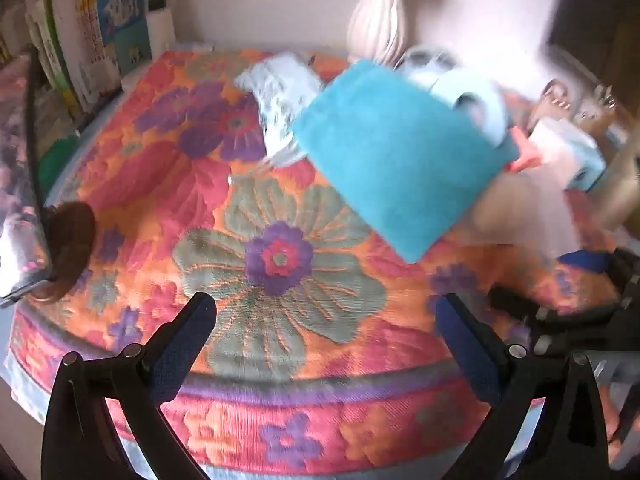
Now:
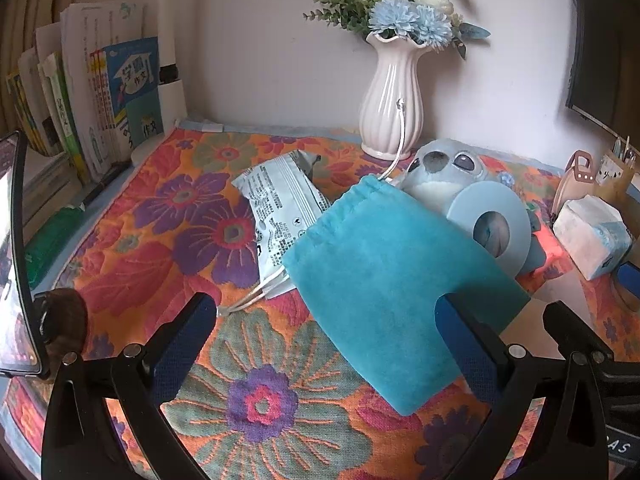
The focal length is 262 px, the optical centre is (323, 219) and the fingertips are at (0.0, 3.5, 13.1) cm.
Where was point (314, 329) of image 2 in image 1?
[322, 189]
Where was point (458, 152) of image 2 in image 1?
[441, 51]
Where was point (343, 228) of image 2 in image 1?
[345, 99]
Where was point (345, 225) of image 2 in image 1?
[346, 96]
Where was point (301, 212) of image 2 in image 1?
[304, 92]
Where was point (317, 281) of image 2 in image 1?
[326, 140]
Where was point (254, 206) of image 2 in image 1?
[259, 93]
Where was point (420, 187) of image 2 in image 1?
[407, 75]
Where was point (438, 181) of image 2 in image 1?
[423, 72]
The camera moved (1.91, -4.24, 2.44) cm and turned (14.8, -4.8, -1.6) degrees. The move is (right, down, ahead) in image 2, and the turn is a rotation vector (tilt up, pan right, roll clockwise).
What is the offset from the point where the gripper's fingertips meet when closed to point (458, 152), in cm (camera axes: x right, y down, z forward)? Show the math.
Same point in image 1: (441, 51)
Lens distortion: too large to triangulate
Depth ≈ 18.1 cm
Right of the camera ≈ 10.6 cm
Down from the camera ≈ -5.3 cm
Offset = (right, down, depth) - fingertips = (10.6, -5.3, 18.1) - (0.0, 3.5, 13.1) = (10.6, -8.8, 5.0) cm
Would the fingertips close on that exact spot? no
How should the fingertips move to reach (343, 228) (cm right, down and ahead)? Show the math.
Same point in image 1: (345, 99)
Lens distortion: too large to triangulate
Depth ≈ 15.4 cm
Right of the camera = (x - centre x) * depth / focal length = (343 - 323) * 15.4 / 262 = 1.2 cm
Down from the camera = (y - centre y) * depth / focal length = (228 - 219) * 15.4 / 262 = 0.5 cm
Offset = (right, down, depth) - fingertips = (1.2, 0.5, 15.4) - (0.0, 3.5, 13.1) = (1.2, -3.0, 2.3) cm
Would the fingertips close on that exact spot? no
